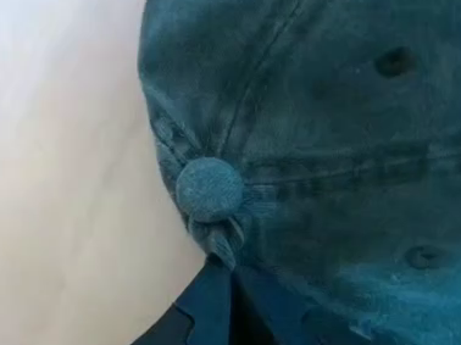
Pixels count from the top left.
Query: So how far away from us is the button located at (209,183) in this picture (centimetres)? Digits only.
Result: 11.4
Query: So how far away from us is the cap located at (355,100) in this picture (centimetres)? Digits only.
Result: 14.1
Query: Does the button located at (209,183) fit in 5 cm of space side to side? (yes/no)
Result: yes
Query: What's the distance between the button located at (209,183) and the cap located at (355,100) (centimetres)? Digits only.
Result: 6.8
